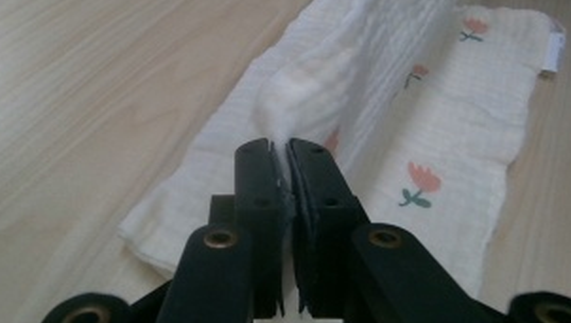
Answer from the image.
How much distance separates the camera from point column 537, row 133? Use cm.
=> 24.7 cm
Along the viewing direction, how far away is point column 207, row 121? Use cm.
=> 21.0 cm
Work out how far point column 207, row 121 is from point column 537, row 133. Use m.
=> 0.186 m
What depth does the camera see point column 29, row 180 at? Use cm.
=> 17.2 cm
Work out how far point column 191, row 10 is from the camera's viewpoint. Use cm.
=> 26.4 cm
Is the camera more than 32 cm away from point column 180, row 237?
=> No
